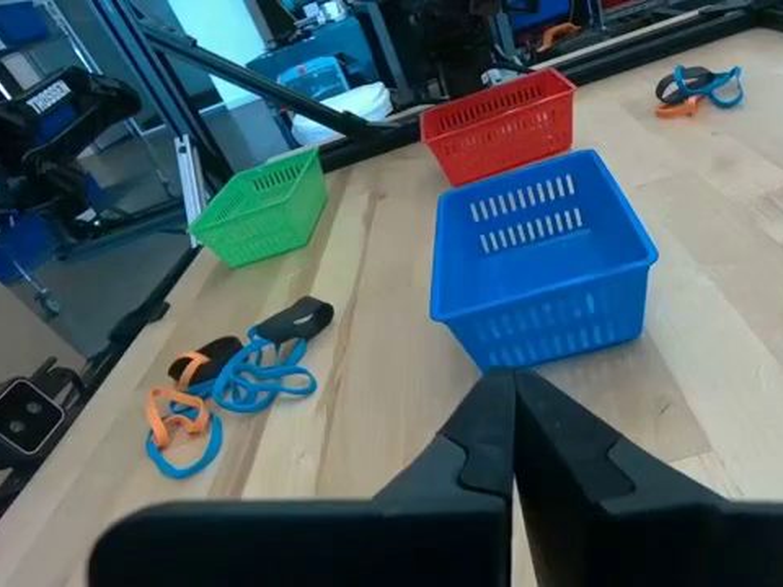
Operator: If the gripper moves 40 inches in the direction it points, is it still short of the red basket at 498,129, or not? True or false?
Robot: False.
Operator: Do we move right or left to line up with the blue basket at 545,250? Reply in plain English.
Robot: Compared with the jaws, the blue basket at 545,250 is off to the right.
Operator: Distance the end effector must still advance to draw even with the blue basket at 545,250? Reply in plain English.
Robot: The forward distance from the fingertips along the gripper's pointing direction to the blue basket at 545,250 is 11 inches.
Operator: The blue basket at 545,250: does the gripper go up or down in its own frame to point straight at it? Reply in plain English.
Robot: For pointing at the blue basket at 545,250, the required vertical shift in the gripper's frame is down.
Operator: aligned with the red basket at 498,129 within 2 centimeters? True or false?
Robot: False.
